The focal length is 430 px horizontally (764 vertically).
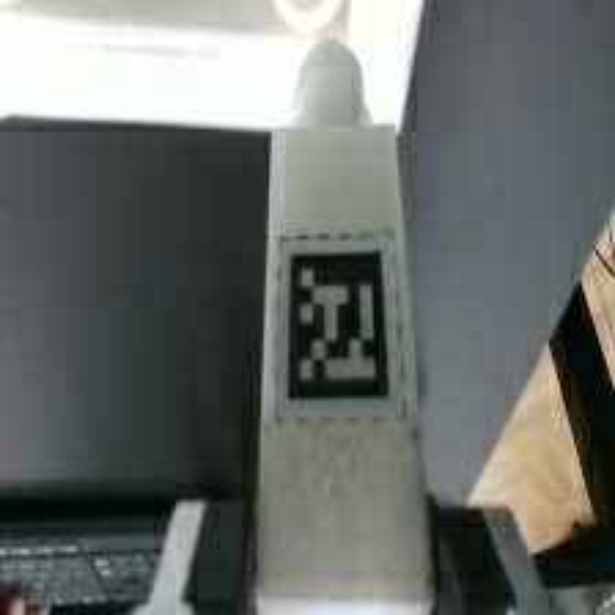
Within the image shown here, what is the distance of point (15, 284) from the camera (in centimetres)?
27.1

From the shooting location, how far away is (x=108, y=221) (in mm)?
252

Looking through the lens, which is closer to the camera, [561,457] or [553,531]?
[561,457]

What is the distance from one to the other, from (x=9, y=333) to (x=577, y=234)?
38.0cm

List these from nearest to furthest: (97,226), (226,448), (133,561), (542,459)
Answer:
1. (97,226)
2. (226,448)
3. (133,561)
4. (542,459)

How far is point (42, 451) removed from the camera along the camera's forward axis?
36.6 centimetres

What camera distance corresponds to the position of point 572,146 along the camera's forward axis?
251 millimetres

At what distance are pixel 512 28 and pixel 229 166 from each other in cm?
15.0

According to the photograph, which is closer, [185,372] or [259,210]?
[259,210]

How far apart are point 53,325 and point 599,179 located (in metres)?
0.353

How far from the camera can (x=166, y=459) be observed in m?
0.387

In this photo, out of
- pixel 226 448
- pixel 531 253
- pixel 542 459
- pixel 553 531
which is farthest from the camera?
pixel 553 531

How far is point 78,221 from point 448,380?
277mm

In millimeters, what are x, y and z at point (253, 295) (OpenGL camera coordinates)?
(-39, 3, -292)

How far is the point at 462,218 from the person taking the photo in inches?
10.69

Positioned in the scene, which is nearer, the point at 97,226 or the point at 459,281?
the point at 97,226

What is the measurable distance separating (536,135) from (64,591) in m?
0.498

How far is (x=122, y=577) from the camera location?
1.504 feet

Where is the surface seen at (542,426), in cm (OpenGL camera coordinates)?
(98.8, -30.0, -186.8)

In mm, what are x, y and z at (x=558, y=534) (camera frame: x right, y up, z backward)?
(1387, -732, -2446)

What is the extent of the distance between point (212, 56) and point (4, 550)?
0.380 m

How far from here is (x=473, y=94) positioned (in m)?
0.229

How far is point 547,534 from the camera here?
2.432m
